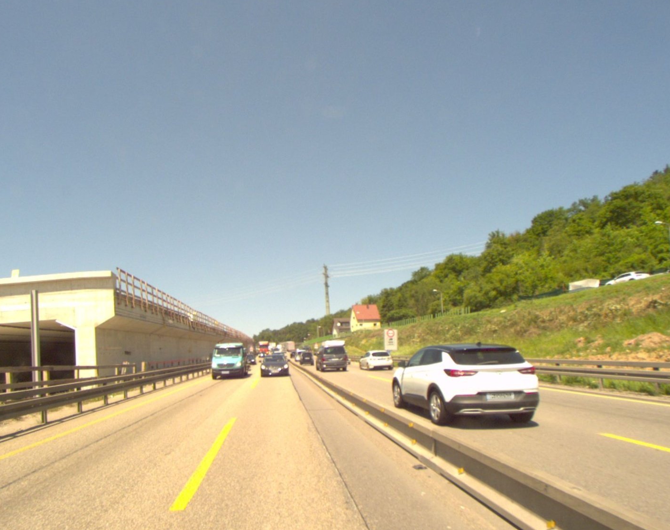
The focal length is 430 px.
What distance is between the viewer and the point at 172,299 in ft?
113

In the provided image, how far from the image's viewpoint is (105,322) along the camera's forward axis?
21.8m

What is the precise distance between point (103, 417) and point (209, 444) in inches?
218

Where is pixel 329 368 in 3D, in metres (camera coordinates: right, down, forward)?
(-0.50, 7.03, 29.09)

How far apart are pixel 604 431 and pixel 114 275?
73.1ft

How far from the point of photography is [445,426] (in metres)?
8.93

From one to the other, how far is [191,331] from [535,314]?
1456 inches

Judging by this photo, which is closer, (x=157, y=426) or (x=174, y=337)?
(x=157, y=426)

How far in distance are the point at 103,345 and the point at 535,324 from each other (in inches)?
1667

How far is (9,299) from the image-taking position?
21358 mm

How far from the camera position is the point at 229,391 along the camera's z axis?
17.7 meters

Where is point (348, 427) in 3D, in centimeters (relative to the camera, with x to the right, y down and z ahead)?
(26, 346, 891)

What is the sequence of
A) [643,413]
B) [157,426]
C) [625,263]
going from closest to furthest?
[157,426], [643,413], [625,263]

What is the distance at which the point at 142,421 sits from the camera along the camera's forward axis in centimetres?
1013

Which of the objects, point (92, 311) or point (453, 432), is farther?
point (92, 311)

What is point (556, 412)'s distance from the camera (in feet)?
21.6

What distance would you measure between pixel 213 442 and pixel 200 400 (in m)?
7.69

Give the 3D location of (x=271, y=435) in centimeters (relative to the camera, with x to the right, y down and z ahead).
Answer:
(-129, 336, 805)

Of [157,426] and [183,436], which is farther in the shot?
[157,426]

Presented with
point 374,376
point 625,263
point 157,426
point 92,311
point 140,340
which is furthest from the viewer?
point 625,263

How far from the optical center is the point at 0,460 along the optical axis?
605cm

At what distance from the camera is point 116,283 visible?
22580 millimetres

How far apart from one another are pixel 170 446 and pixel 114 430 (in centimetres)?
273
